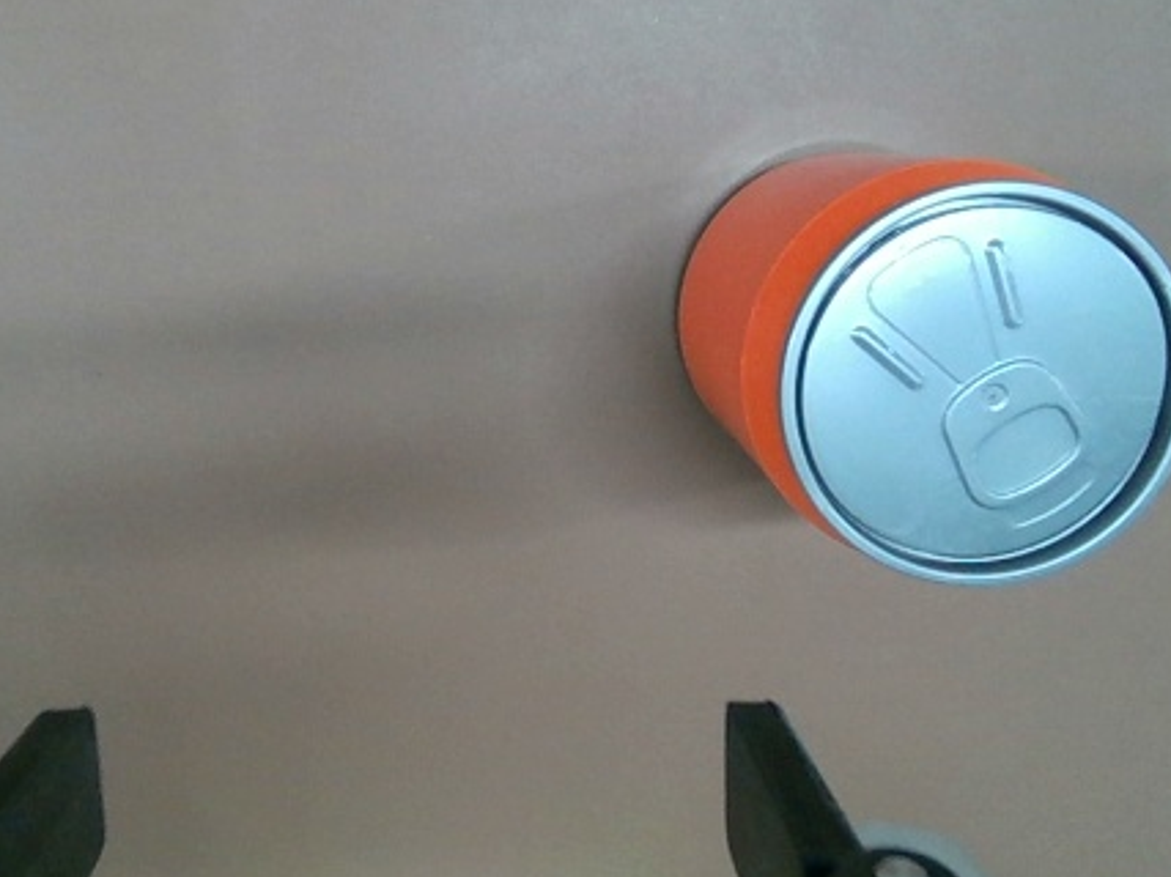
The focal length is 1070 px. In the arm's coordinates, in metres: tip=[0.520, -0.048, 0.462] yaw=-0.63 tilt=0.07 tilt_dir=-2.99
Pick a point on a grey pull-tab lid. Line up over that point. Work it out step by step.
Grey pull-tab lid: at (985, 379)
Where the gripper would land: (497, 303)
Offset right in the image ~ 0.199 m
Offset up in the image ~ -0.003 m
Image right, in the arm's axes = (cos(yaw), sin(yaw)) = (cos(-0.63), sin(-0.63)) = (0.808, -0.589)
Image up, in the arm's axes = (-sin(yaw), cos(yaw)) = (0.589, 0.808)
Move = offset right * image right + offset up * image up = 0.199 * (0.808, -0.589) + (-0.003) * (0.589, 0.808) = (0.159, -0.120) m
New position = tip + move = (0.520, -0.048) + (0.159, -0.120) = (0.679, -0.168) m
Length of the move = sqrt(0.159**2 + (-0.120)**2) = 0.199 m
Lined up already (within 0.02 m)? 0.199 >= 0.02, so no
